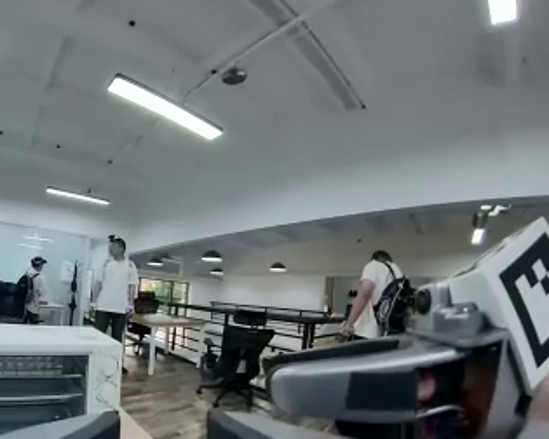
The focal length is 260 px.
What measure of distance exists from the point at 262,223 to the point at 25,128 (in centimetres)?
412.2

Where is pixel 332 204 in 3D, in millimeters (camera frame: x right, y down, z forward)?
(676, -179, 3342)

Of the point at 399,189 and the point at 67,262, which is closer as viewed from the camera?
the point at 399,189

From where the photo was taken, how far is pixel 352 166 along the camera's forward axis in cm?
334.1

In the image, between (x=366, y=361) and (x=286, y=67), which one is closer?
(x=366, y=361)

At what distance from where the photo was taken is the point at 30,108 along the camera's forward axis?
2.75 meters

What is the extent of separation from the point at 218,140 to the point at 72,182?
3416 millimetres

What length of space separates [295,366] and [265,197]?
3.73 meters

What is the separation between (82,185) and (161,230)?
2.17m

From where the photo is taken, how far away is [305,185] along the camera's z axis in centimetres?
358.2

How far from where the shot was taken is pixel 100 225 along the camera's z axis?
199.15 inches

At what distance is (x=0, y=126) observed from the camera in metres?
2.79

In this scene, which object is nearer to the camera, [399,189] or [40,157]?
[399,189]

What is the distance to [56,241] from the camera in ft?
13.69

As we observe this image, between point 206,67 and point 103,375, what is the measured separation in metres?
3.29

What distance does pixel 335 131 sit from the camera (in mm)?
3564

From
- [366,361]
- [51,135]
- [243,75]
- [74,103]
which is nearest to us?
[366,361]

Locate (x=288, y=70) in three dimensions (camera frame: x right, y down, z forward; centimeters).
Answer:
(23.7, -165.5, 301.7)

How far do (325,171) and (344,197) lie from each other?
1.414ft

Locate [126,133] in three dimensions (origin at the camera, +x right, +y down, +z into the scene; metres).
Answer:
(-2.251, -1.524, 3.845)

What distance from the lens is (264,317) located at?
2574 millimetres

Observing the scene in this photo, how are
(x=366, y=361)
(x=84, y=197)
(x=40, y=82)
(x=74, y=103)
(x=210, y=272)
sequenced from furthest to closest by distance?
1. (x=210, y=272)
2. (x=84, y=197)
3. (x=74, y=103)
4. (x=40, y=82)
5. (x=366, y=361)

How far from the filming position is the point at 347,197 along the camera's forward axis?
10.734 feet
